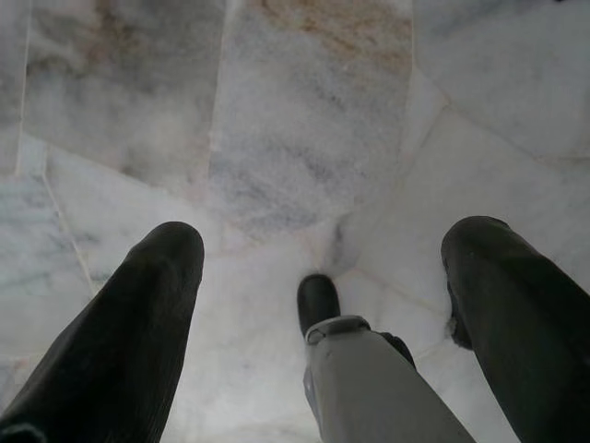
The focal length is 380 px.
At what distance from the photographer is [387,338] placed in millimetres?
319

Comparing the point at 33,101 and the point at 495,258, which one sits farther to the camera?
the point at 33,101

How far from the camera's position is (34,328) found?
0.63m

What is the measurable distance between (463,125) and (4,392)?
0.90 metres

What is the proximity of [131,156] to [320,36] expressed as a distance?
0.36 metres

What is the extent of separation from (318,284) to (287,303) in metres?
0.06

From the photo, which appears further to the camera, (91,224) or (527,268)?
(91,224)

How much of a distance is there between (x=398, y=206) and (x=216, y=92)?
1.144 feet

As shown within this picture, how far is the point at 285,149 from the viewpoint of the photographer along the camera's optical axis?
610mm

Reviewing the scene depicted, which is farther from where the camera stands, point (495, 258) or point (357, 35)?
point (357, 35)

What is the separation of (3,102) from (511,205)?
0.85 meters

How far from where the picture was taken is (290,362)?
0.63 metres

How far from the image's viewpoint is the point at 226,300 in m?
0.62

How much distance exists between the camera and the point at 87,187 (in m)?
0.62

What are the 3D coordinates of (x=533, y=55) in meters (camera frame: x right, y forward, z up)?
(0.383, 0.603, 0.269)

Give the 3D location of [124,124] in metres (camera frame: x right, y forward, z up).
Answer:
(-0.284, 0.609, 0.159)

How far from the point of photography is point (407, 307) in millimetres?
626

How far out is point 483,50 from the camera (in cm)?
60.2

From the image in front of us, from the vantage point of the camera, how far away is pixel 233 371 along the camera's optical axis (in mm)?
631

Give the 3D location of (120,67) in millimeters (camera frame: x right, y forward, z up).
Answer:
(-287, 598, 247)

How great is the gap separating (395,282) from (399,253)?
0.164 feet
